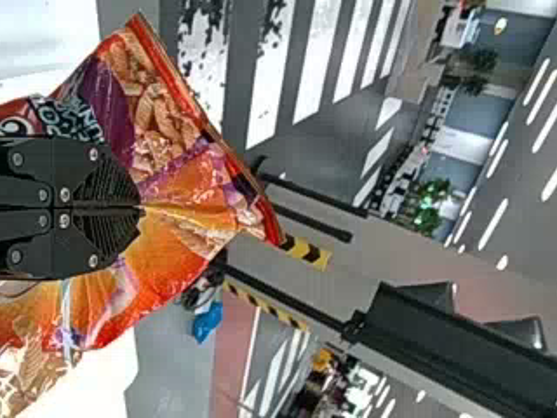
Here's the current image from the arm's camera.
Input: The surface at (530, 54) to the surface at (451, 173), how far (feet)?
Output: 13.1
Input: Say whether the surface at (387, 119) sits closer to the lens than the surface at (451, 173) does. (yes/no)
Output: Yes
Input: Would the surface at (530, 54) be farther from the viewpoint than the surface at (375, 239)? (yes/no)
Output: Yes
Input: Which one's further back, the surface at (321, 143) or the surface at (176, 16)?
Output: surface at (321, 143)
